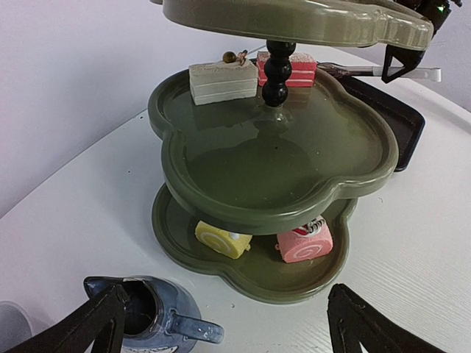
Cutting a strip off one side of this photo to lose the pink layered cake at (310, 242) but keep the white cake at (221, 81), which side should I cut, left or right?
[A] right
[B] left
Answer: [A]
Pulling a blind down over this picture from the top, which disappears first: the white cake at (221, 81) or the pink layered cake at (310, 242)?
[A] the pink layered cake
[B] the white cake
Answer: [B]
Which side of the white cake at (221, 81) would I tap, right or left as seen in the image, to move it farther from the pink layered cake at (310, 242)?
[A] left
[B] right
Answer: [B]
